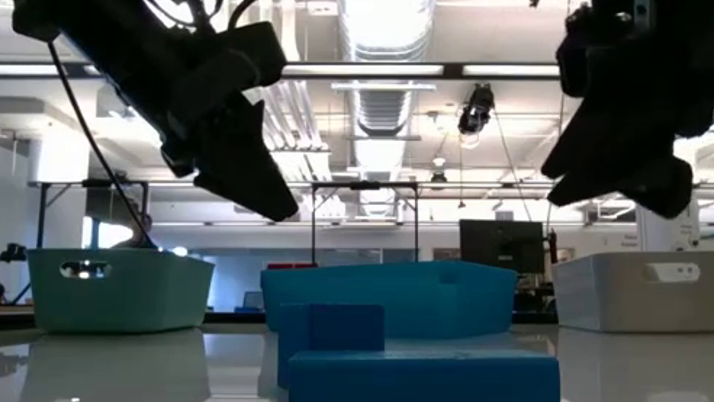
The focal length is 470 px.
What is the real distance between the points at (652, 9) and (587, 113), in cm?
6.0
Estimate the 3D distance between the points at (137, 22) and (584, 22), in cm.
29.7
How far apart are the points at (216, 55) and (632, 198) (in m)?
0.32
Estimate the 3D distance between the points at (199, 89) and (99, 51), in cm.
10.6
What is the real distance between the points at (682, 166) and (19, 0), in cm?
45.8
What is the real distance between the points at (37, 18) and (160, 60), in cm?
8.4
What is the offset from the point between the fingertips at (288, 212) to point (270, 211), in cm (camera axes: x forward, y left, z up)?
1.5, 1.7, 0.2
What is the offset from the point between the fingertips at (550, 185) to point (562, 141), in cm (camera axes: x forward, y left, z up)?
-1.1, -0.3, 2.5
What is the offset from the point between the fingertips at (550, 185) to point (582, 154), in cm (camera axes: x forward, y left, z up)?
-2.1, -1.1, 1.5
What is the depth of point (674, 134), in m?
0.31
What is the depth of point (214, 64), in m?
0.26
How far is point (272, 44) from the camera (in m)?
0.34
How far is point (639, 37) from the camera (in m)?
0.27
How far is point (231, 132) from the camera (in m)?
0.30
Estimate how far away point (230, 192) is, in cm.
37.4
